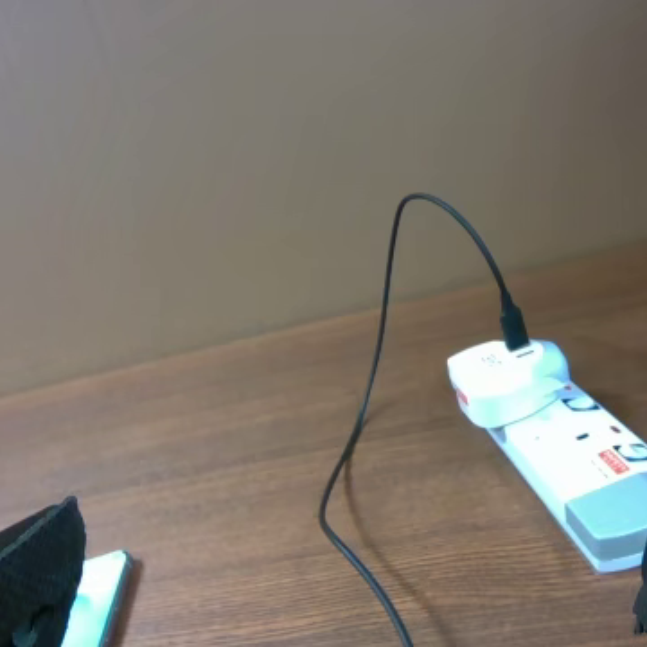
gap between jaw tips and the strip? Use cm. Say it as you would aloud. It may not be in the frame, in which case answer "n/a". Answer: twenty-five centimetres
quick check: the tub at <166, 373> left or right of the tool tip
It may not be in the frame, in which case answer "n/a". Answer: n/a
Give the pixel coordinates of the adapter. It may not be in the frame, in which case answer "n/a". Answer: <509, 381>
